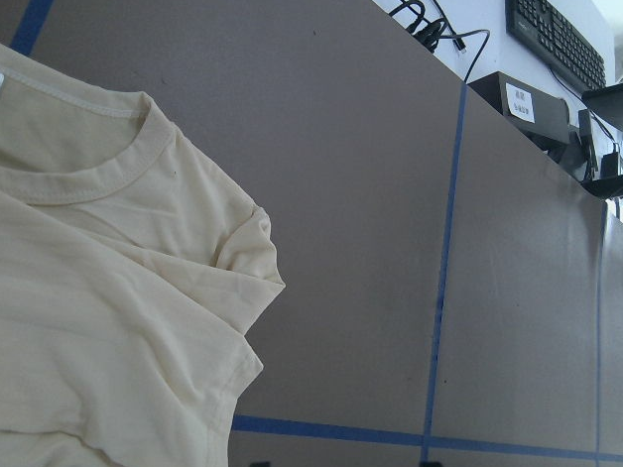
depth check: the spot at pixel (233, 60) vs the spot at pixel (496, 27), which is farther
Options: the spot at pixel (233, 60) | the spot at pixel (496, 27)
the spot at pixel (496, 27)
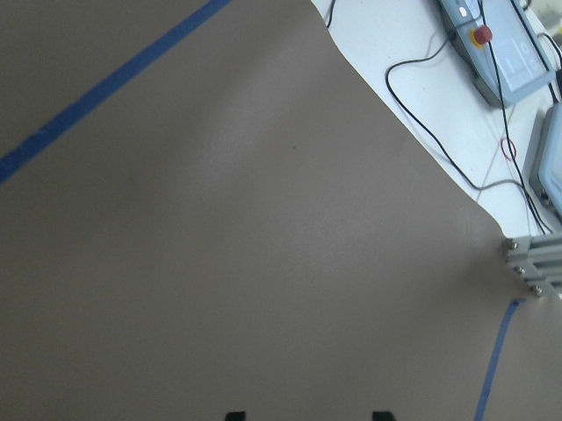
depth check: the spot at pixel (337, 17) vs the spot at pixel (247, 190), which is farther
Options: the spot at pixel (247, 190) | the spot at pixel (337, 17)
the spot at pixel (337, 17)
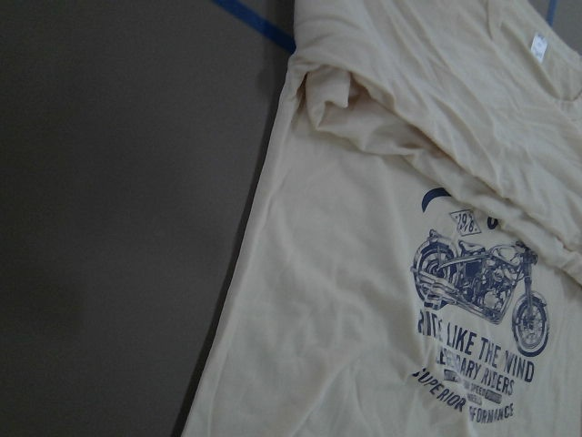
depth check: the spot at pixel (461, 418) vs the spot at pixel (32, 273), which is farther
Options: the spot at pixel (32, 273) | the spot at pixel (461, 418)
the spot at pixel (461, 418)
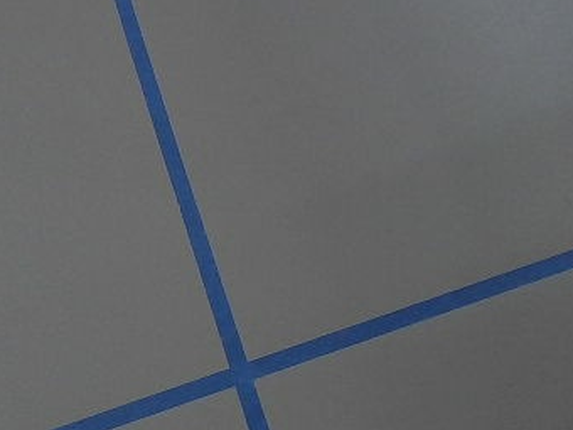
depth check: the spot at pixel (327, 10) vs the spot at pixel (302, 408), which is farther
Options: the spot at pixel (327, 10) | the spot at pixel (302, 408)
the spot at pixel (327, 10)
